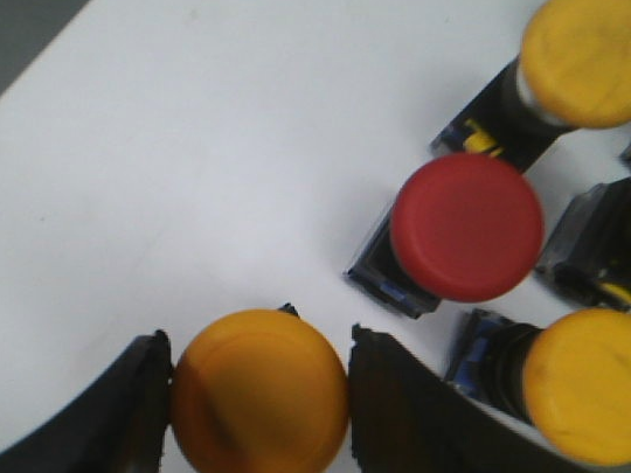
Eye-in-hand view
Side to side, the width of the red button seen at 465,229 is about 0.038 m.
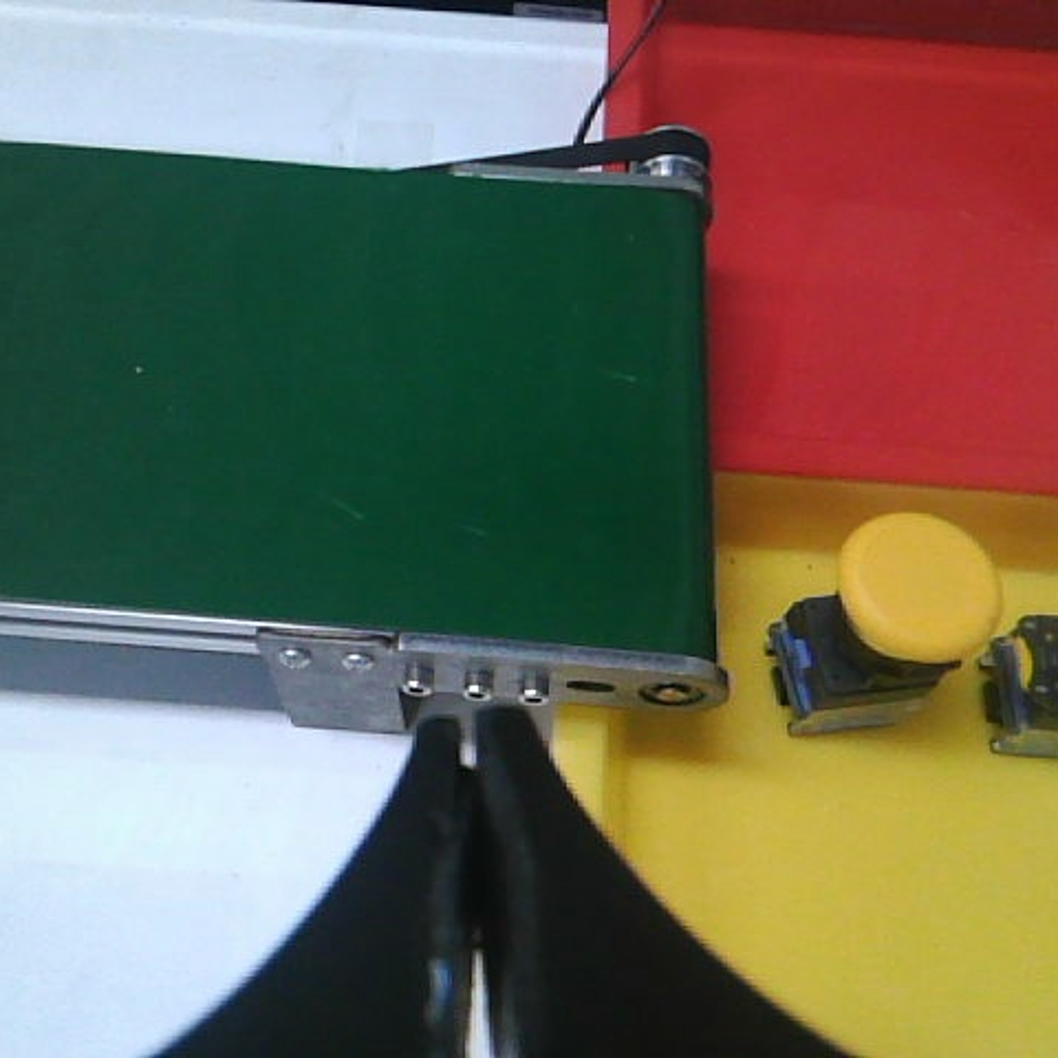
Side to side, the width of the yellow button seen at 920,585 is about 0.037 m.
